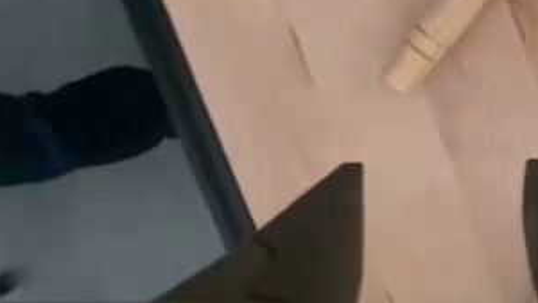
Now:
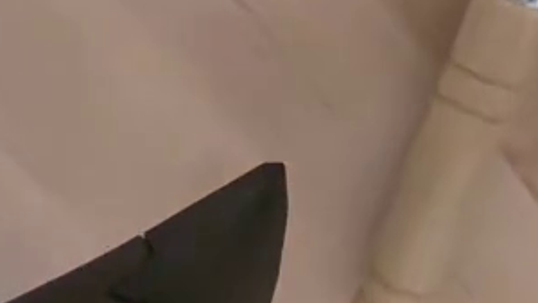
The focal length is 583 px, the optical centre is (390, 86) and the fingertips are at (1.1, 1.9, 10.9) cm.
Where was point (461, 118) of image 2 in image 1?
out of view
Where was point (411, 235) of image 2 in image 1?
[445, 8]
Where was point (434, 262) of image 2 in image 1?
[454, 28]
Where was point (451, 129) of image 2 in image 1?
out of view
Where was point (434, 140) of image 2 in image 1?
out of view
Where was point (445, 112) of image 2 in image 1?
out of view
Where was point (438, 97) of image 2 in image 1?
out of view
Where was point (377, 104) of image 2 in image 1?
out of view
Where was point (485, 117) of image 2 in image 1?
out of view
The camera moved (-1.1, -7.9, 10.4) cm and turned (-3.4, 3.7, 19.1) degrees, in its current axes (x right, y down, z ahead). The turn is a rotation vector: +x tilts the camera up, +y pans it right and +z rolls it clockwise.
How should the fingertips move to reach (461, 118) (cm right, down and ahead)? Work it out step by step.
Match in image 1: out of view, so can't triangulate
Depth: about 12.0 cm
Right of the camera = (x - centre x) * depth / focal length = (461 - 390) * 12.0 / 583 = 1.5 cm
Down from the camera = (y - centre y) * depth / focal length = (118 - 86) * 12.0 / 583 = 0.7 cm
Offset = (right, down, depth) - fingertips = (1.5, 0.7, 12.0) - (1.1, 1.9, 10.9) = (0.4, -1.2, 1.1) cm
Between the fingers? maybe
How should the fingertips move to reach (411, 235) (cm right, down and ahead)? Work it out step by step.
Match in image 1: (445, 8)
Lens distortion: small
Without the rotation = (445, 8) rotated by (3.4, -3.7, -19.1) degrees = (374, -34)
Parallax in y = -34 - 235 = -269 px
Pixels from centre = -34 - 86 = -120 px
Depth = (focal length * move down - pixels from centre * move ahead) / parallax = (583 * (-7.9) - (-120) * 10.4) / (-269) = (-4605.7 - (-1248)) / (-269) = -3357.7 / (-269) = 12.5 cm
Right of the camera = (x - centre x) * depth / focal length = (411 - 390) * 12.5 / 583 = 0.5 cm
Down from the camera = (y - centre y) * depth / focal length = (235 - 86) * 12.5 / 583 = 3.2 cm
Offset = (right, down, depth) - fingertips = (0.5, 3.2, 12.5) - (1.1, 1.9, 10.9) = (-0.6, 1.3, 1.6) cm
Between the fingers? no
